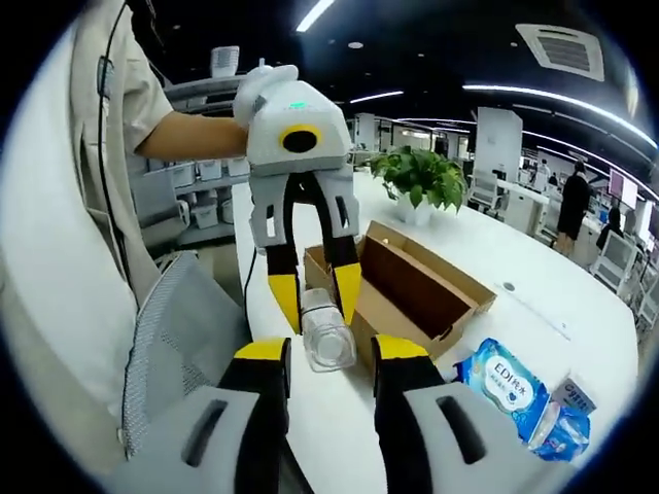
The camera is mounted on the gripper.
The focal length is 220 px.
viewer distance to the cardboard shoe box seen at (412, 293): 375 mm.
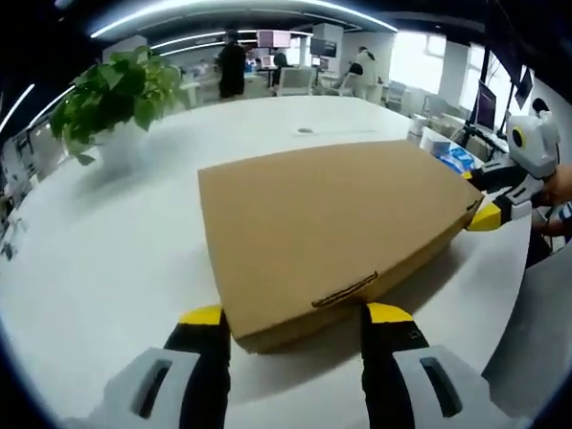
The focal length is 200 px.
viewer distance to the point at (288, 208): 131 mm.
